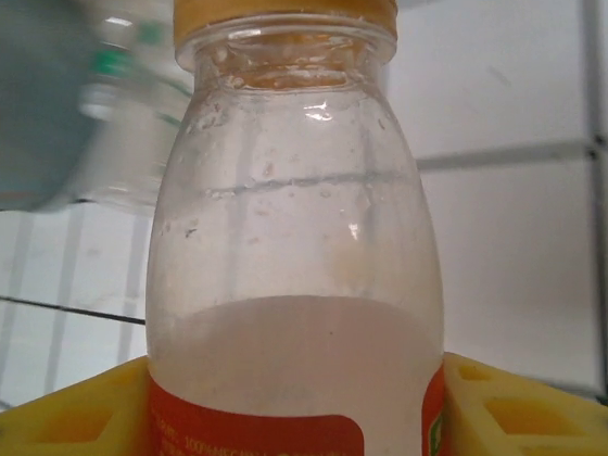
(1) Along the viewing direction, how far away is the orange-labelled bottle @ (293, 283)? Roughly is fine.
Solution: 6 centimeters
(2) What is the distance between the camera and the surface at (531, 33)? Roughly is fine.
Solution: 20 centimeters
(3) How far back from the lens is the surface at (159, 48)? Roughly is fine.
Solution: 30 centimeters
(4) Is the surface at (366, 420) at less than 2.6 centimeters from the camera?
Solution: nope
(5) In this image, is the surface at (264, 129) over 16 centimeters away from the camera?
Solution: nope
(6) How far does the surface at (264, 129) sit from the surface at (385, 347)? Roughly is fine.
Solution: 4 centimeters
